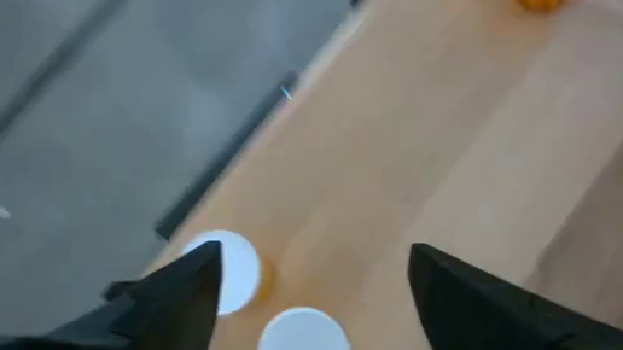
**Question:** In the actual world, pixel <622, 5> is how far from pixel <230, 181> in inches?
**Answer:** about 12.2 inches

**Question:** Estimate the real-world distance between pixel <47, 87> and pixel <488, 316>. (in inches)
**Answer:** about 71.2 inches

**Question:** Estimate the distance between the camera and pixel <272, 234>. (in inches)
**Answer:** about 10.7 inches

**Question:** Compared with pixel <230, 181>, is pixel <47, 87> closer to the camera?
**Answer:** no

**Question:** Give me the depth of pixel <516, 205>. (in inches)
**Answer:** about 10.4 inches

**Question:** What's the range from the camera to pixel <488, 316> in inches?
**Answer:** about 2.9 inches

